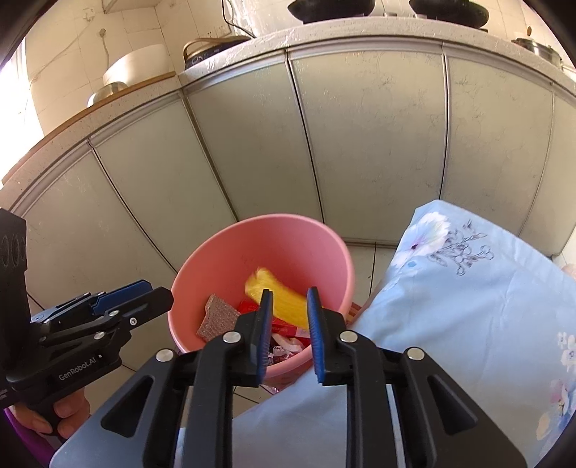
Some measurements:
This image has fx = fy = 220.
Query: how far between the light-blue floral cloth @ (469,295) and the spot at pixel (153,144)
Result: ~75.1 centimeters
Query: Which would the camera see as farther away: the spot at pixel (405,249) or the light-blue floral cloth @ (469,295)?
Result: the spot at pixel (405,249)
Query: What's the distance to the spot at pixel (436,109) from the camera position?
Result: ~39.6 centimeters
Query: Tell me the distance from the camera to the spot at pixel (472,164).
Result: ~44.1 centimeters
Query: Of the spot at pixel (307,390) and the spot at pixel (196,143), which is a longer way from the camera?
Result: the spot at pixel (196,143)
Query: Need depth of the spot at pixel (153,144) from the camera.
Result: ~52.6 centimeters
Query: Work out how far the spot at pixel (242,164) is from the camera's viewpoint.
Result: ~73.2 centimeters
